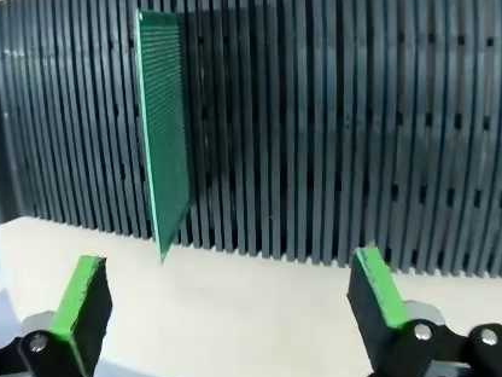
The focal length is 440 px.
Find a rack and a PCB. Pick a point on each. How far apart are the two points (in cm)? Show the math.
Rack: pixel (390, 110), depth ≈ 21.9 cm
PCB: pixel (163, 134), depth ≈ 22.0 cm
Difference in the image plane ≈ 11.8 cm
Depth difference = 22.0 − 21.9 = 0.1 cm
Distance = √(difference in the image plane² + depth difference²) = √(11.8² + 0.1²) = 11.8 cm
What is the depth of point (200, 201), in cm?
27.4
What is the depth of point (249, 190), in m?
0.26
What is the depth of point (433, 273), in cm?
23.6
